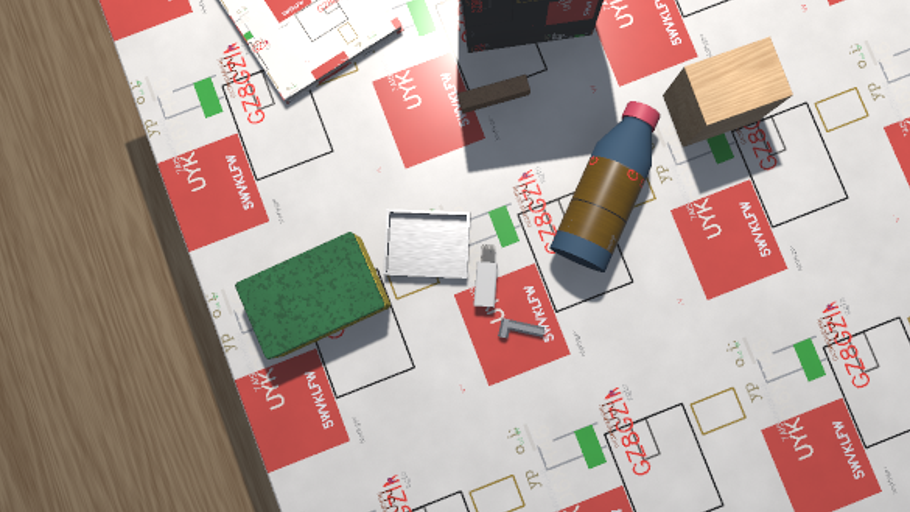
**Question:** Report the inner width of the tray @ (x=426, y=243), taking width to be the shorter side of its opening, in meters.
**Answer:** around 0.051 metres

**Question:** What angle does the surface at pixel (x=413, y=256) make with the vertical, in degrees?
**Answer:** around 90 deg

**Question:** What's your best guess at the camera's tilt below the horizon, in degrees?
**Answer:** around 84 deg

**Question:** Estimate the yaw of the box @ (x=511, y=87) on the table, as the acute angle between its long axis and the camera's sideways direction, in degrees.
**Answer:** around 16 deg

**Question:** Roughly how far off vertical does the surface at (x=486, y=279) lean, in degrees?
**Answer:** around 90 deg

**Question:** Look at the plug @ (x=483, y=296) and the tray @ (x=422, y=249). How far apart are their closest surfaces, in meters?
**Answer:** around 0.007 metres

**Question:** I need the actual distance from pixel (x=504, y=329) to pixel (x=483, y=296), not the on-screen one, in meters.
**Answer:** around 0.034 metres

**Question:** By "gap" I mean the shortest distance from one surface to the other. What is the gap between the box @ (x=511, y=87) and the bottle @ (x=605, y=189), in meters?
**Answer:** around 0.074 metres

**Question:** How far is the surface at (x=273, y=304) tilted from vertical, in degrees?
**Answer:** around 90 deg

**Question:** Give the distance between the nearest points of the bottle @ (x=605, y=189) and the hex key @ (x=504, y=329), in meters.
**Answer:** around 0.062 metres

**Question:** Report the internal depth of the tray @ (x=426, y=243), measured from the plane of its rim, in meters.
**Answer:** around 0.008 metres

